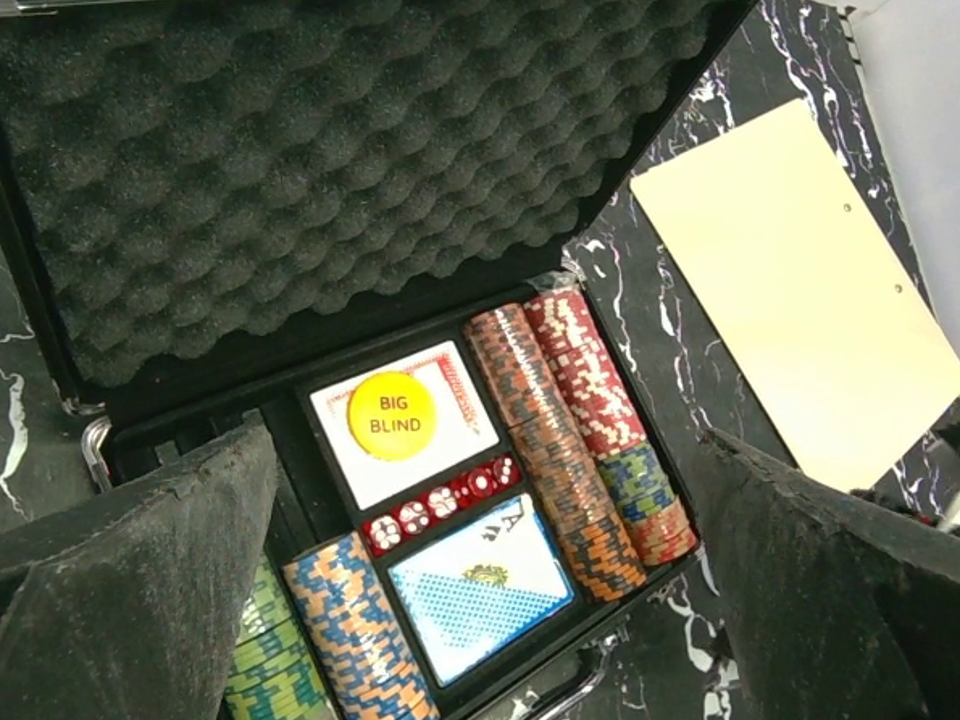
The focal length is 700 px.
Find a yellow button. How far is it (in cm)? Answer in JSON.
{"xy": [392, 402], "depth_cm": 37.8}
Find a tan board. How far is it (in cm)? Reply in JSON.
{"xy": [773, 239], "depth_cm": 58.5}
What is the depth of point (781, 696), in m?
0.104
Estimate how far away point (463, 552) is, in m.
0.372
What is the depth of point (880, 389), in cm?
59.1
